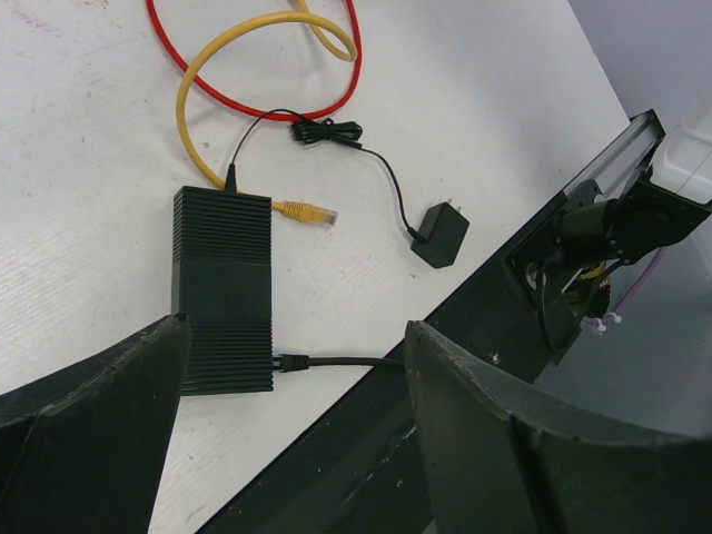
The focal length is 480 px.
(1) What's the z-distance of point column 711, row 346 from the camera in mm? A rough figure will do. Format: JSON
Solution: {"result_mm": 708}
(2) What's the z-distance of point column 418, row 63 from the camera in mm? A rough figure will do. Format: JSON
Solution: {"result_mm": 494}
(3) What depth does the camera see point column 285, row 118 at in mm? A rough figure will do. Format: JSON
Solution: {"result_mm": 386}
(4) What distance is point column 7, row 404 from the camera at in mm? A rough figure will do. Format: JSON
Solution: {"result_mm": 75}
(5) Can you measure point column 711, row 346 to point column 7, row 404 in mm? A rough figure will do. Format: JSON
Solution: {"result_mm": 843}
